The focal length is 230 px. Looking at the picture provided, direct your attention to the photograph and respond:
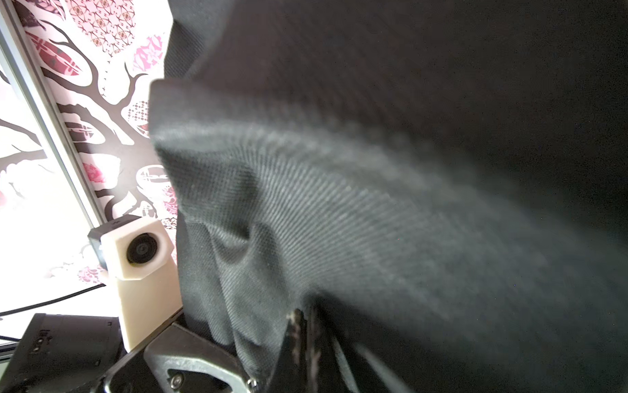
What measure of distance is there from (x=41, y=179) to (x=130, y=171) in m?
0.156

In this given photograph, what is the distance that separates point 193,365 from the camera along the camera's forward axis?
13.3cm

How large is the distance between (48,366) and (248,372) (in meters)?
0.168

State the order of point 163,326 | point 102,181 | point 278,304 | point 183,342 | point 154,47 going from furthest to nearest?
point 102,181 → point 154,47 → point 163,326 → point 183,342 → point 278,304

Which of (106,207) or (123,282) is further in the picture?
(106,207)

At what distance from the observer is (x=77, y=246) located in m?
0.518

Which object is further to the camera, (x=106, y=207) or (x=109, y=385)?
(x=106, y=207)

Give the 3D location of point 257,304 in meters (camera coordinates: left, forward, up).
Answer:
(0.028, 0.113, -0.050)

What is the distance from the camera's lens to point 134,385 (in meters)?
0.140

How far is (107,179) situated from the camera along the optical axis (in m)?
0.464

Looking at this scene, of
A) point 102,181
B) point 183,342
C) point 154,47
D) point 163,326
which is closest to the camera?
point 183,342

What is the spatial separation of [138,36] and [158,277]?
0.417 meters

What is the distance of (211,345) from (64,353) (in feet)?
0.446

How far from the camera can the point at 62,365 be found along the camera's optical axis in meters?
0.166

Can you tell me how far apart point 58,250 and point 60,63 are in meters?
0.398

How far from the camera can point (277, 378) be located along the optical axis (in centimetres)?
6.7

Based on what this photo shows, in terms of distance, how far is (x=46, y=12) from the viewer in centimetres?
32.5

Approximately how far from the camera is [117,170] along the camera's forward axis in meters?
0.461

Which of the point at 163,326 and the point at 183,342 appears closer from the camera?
the point at 183,342

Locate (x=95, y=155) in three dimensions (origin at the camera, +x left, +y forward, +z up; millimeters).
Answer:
(436, 436, 75)

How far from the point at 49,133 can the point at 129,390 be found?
0.468 meters

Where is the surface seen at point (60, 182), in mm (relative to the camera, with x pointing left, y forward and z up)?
(512, 440, 27)

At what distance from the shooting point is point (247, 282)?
11.5 centimetres
